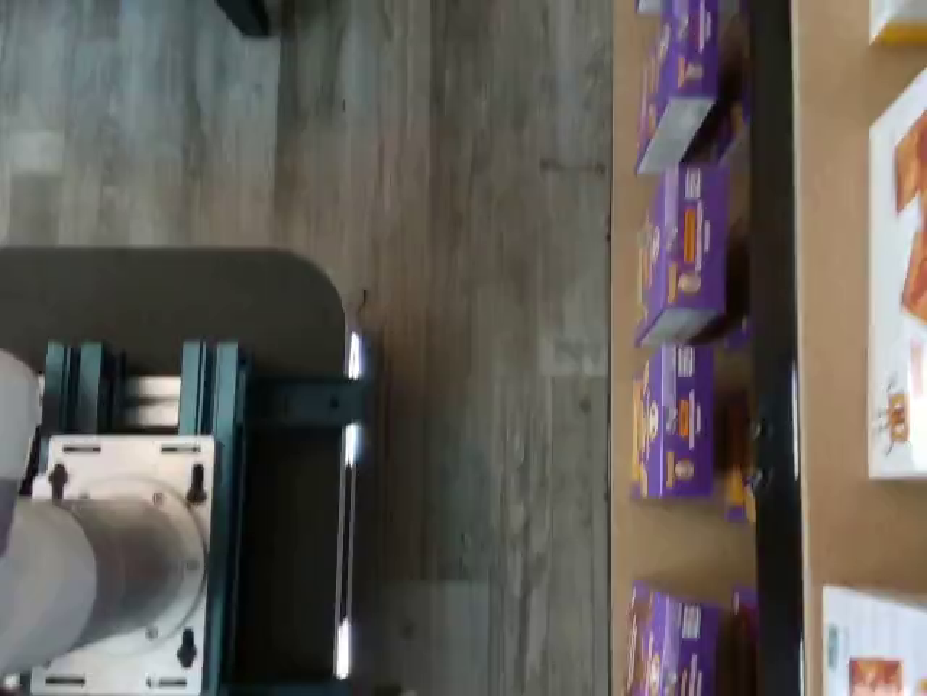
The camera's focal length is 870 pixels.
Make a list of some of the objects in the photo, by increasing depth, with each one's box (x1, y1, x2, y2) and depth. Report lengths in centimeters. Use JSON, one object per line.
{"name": "white box", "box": [823, 586, 927, 696], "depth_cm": 28.0}
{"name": "purple box", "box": [624, 583, 726, 696], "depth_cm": 75.2}
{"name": "purple box", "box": [632, 345, 714, 499], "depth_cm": 78.3}
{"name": "purple box", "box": [636, 165, 729, 345], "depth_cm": 81.2}
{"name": "purple box", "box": [637, 0, 720, 174], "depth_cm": 84.3}

